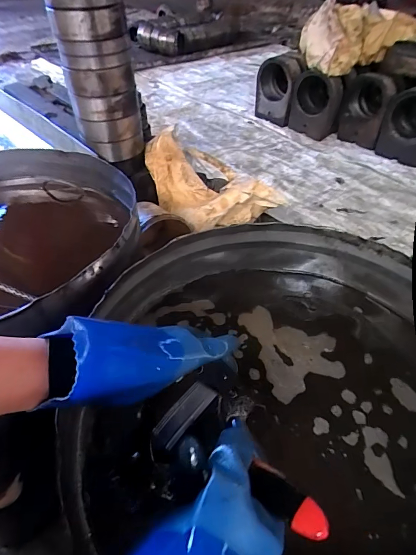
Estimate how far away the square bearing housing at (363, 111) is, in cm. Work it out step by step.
Opposite edges: (379, 73), (351, 143)
Actual size ≈ 30.3 cm
Apparent size = √((379 - 351)² + (143 - 73)²) = 75 px
Focal length ≈ 360 px
Distance from the camera = focal length × actual size / apparent size = 360 × 30.3 / 75 = 145.4 cm
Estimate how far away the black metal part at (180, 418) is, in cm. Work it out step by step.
Opposite edges: (207, 387), (151, 452)
Actual size ≈ 7.9 cm
Apparent size = √((207 - 151)² + (452 - 387)²) = 86 px
Distance from the camera = focal length × actual size / apparent size = 360 × 7.9 / 86 = 33.1 cm
